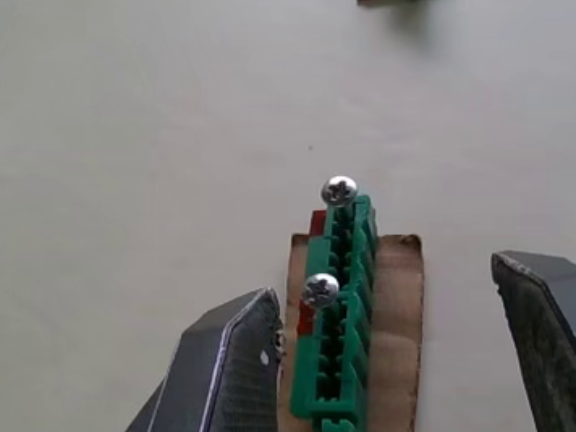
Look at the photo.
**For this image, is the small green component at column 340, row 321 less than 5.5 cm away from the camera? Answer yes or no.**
No.

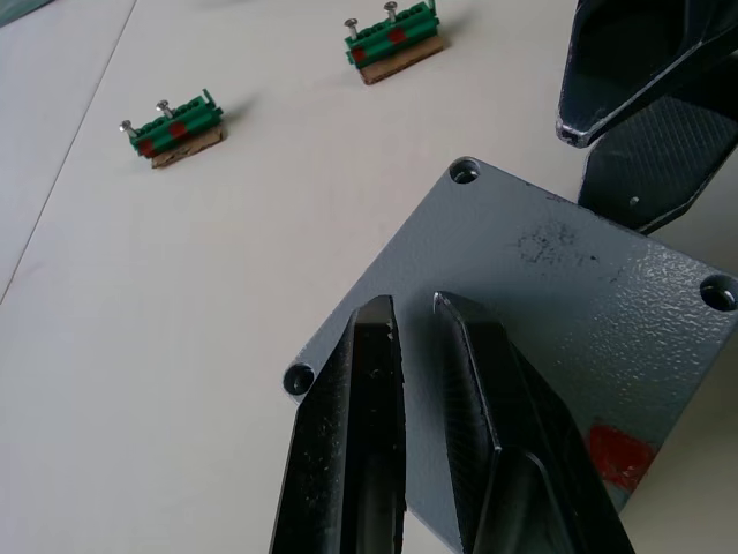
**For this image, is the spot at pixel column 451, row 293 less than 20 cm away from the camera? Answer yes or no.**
Yes.

